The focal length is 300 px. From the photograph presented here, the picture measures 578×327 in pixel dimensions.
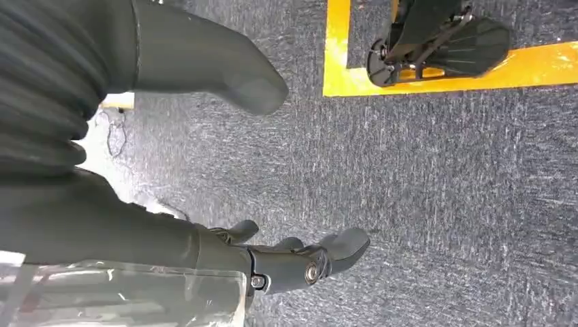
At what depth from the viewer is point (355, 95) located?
2.105ft

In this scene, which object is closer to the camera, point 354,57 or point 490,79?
point 490,79

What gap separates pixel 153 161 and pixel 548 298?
4.117 feet

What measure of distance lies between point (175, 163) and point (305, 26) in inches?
27.46

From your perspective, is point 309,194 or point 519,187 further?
point 309,194

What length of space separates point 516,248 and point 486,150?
164 mm

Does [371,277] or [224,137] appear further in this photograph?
[224,137]

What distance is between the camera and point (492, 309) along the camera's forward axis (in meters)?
0.496

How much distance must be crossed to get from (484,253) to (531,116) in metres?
0.236

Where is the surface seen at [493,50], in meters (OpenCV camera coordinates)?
(0.329, -0.186, 0.470)

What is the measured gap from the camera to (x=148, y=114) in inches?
48.23

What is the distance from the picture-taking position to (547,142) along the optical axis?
44.4 centimetres

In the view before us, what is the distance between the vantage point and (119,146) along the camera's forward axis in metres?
1.416

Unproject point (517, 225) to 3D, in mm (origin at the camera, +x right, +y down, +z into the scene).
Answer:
(368, 96, 471)

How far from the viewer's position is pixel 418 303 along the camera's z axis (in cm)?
57.2

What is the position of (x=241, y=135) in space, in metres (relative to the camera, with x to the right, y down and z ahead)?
(-0.142, -0.090, 0.875)

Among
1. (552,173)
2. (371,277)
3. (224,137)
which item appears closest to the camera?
(552,173)

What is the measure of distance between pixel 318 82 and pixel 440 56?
0.892 feet

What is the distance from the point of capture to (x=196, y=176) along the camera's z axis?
1.029 meters

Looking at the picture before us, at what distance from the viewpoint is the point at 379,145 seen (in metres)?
0.613

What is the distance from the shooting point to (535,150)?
454 millimetres

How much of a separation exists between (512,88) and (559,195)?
0.584 feet

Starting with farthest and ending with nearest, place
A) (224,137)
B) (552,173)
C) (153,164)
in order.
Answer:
(153,164) > (224,137) > (552,173)
